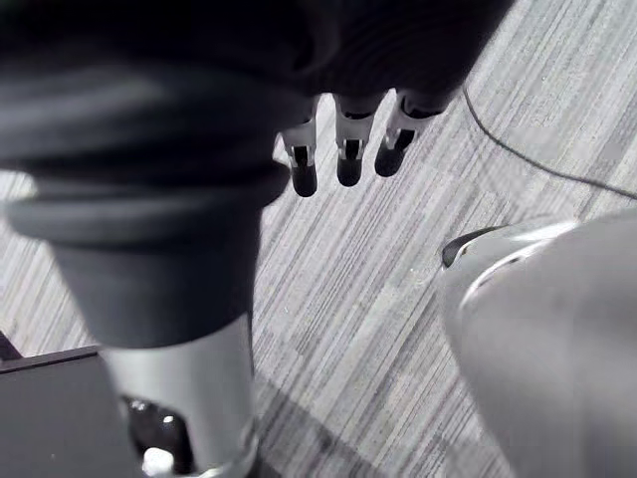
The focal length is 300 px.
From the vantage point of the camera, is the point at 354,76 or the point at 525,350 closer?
the point at 354,76

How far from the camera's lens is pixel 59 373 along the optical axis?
1.357 ft

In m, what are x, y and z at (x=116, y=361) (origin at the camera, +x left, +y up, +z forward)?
(0.054, -0.031, 0.083)

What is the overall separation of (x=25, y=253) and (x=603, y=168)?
1532 millimetres

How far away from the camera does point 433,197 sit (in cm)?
57.4

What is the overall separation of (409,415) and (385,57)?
645 millimetres

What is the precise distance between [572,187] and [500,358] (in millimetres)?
495

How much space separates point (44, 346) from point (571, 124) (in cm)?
142.9

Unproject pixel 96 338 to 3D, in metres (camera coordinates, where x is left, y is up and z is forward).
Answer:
(0.050, -0.020, 0.070)

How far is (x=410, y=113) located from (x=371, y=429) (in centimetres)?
63.8

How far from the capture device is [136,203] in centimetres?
5.2

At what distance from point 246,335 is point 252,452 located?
0.038 metres

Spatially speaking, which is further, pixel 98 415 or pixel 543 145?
pixel 543 145

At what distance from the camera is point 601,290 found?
0.438 feet

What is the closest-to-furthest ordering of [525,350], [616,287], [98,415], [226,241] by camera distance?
[226,241] < [616,287] < [525,350] < [98,415]

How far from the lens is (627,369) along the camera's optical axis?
10.8 centimetres

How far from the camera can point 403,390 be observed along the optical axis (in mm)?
580

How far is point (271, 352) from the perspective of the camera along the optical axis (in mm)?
687

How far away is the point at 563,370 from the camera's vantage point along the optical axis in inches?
5.16

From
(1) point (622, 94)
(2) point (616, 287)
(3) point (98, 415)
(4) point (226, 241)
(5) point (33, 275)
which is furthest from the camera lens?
(5) point (33, 275)

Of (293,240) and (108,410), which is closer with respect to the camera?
(108,410)

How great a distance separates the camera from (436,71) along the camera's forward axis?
74 millimetres

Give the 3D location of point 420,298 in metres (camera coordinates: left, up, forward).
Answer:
(-0.211, -0.090, 0.575)
